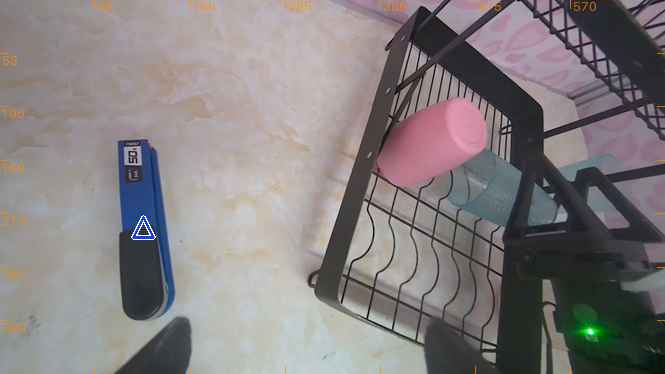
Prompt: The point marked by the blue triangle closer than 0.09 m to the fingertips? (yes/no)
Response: No

